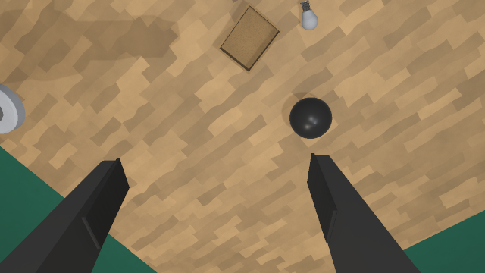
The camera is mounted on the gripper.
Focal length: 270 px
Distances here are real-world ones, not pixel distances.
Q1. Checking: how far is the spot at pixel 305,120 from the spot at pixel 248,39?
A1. 154 mm

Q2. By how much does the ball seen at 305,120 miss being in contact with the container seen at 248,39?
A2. 87 mm

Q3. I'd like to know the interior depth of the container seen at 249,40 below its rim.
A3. 27 mm

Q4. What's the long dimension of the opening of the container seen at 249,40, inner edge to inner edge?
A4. 73 mm

